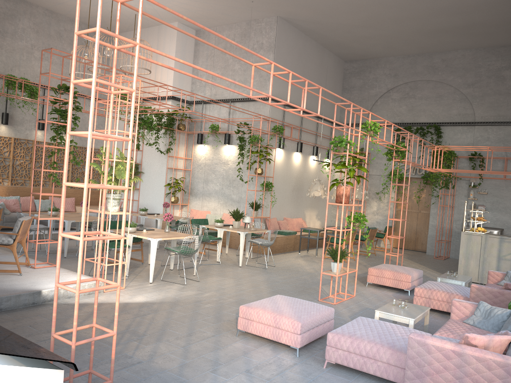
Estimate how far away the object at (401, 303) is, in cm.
614.9
